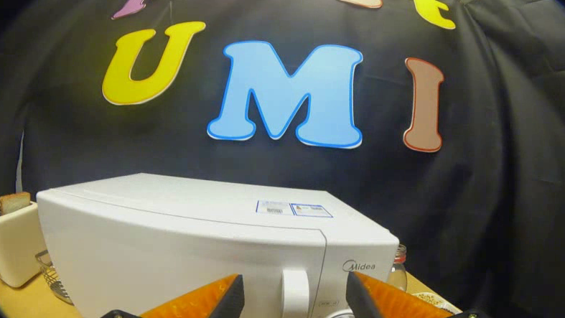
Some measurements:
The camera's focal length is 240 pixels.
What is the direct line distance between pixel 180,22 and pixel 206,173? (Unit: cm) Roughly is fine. 52 centimeters
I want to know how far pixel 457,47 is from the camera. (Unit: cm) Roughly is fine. 54 centimeters
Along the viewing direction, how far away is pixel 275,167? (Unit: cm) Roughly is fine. 51 centimeters
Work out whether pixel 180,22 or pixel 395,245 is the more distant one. Pixel 180,22
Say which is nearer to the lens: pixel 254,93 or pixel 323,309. Pixel 323,309
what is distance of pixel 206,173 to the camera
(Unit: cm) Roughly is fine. 51 centimeters
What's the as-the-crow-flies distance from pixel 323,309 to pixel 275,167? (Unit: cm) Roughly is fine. 37 centimeters
